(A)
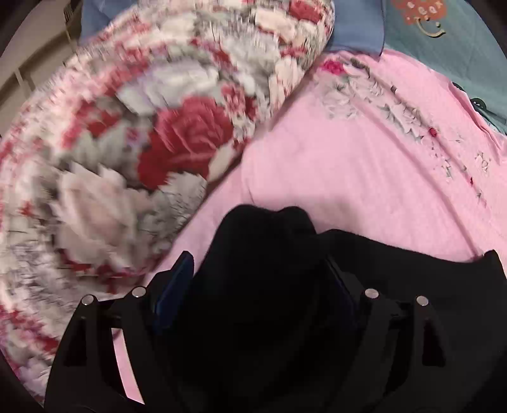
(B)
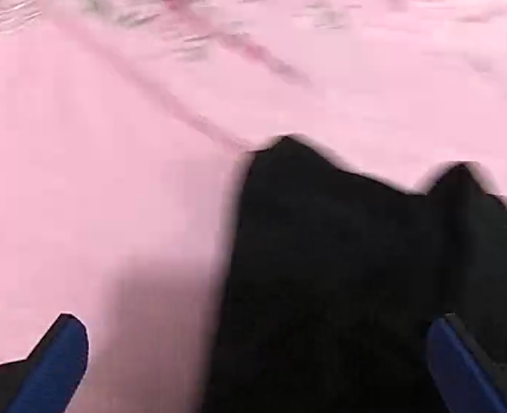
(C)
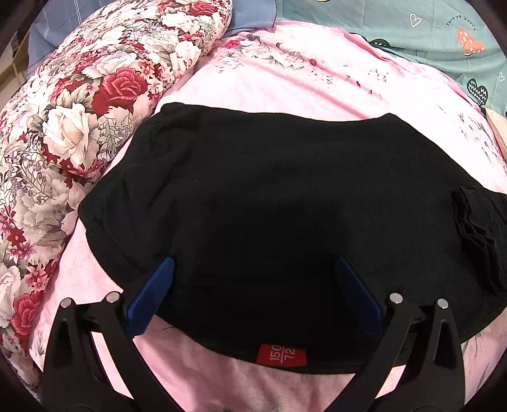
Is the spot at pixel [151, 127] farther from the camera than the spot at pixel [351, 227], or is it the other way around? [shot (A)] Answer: the spot at pixel [351, 227]
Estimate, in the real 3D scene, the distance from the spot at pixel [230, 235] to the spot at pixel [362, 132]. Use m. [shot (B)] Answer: 0.146 m
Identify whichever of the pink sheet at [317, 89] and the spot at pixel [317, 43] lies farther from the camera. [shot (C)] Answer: the spot at pixel [317, 43]
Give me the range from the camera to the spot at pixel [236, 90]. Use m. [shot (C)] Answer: 0.236 m
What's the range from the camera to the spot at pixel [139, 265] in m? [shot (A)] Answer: 0.118 m
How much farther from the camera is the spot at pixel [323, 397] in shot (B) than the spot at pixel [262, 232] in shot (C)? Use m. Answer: 0.077 m
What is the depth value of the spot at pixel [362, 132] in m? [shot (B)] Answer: 0.330 m
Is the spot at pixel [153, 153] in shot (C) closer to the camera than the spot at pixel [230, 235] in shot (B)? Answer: yes
